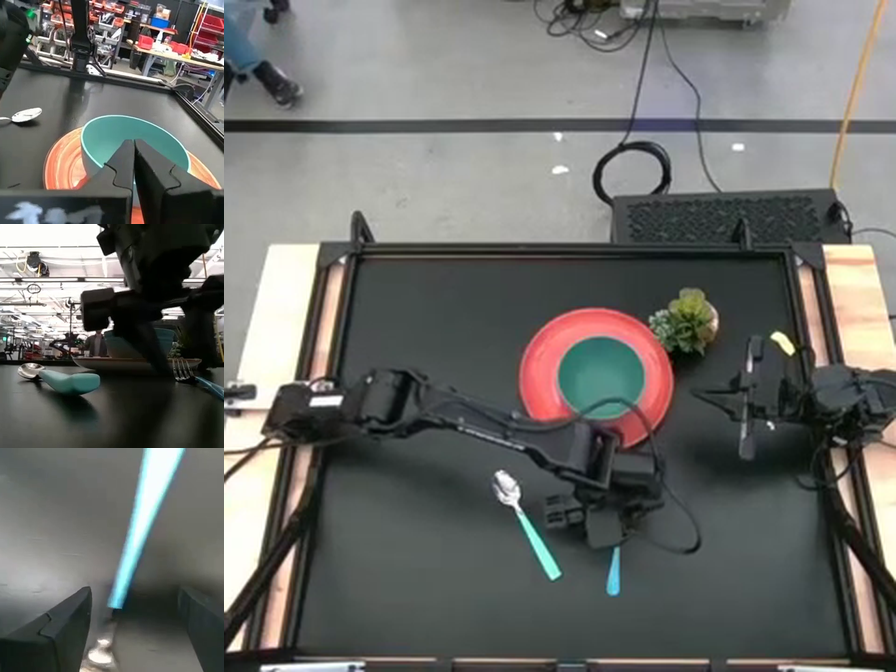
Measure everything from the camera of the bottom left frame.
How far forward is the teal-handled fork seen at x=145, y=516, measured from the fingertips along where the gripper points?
1.2 in

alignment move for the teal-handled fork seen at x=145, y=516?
right by 0.2 in / up by 1.5 in

